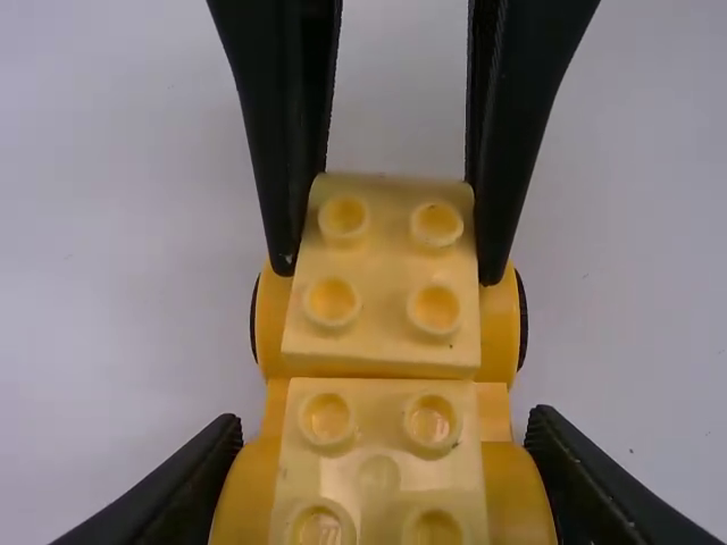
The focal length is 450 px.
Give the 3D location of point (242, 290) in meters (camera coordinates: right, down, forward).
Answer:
(-0.040, 0.004, 0.136)

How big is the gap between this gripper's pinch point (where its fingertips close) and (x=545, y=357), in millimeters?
54

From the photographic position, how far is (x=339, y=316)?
0.073m

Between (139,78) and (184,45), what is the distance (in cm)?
3.1

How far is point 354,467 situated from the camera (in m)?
0.065

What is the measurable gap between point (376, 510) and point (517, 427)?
0.117 feet

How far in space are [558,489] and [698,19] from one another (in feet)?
0.798

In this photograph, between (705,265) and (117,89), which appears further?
(117,89)

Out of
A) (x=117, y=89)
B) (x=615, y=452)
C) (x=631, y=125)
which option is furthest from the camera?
(x=117, y=89)

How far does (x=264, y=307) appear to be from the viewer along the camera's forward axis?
0.088m

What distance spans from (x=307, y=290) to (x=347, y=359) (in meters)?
0.013

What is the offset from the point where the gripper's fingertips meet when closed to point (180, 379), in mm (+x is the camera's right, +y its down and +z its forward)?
(-53, -6, 25)

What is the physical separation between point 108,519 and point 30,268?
12.4 centimetres

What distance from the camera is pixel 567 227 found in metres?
0.144

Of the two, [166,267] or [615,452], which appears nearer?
[615,452]

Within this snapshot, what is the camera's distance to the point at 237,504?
6.9 centimetres

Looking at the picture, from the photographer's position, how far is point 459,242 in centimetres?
8.0

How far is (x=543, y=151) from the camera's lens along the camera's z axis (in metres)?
0.164

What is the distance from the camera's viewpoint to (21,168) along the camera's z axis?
0.171 m

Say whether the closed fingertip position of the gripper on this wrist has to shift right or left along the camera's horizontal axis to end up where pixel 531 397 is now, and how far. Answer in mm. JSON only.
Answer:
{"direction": "right", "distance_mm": 40}

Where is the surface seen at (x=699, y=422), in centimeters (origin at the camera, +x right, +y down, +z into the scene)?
(8.1, 3.6, 10.9)

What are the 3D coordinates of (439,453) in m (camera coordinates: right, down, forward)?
(0.010, 0.026, 0.065)

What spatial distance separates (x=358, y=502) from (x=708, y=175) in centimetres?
16.5

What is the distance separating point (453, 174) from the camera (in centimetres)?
15.9

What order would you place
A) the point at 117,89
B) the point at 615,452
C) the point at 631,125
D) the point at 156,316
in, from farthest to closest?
the point at 117,89 > the point at 631,125 > the point at 156,316 > the point at 615,452

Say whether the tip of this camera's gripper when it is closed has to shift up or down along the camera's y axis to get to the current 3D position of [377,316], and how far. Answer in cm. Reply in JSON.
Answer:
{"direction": "up", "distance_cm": 2.8}

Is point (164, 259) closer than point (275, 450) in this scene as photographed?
No
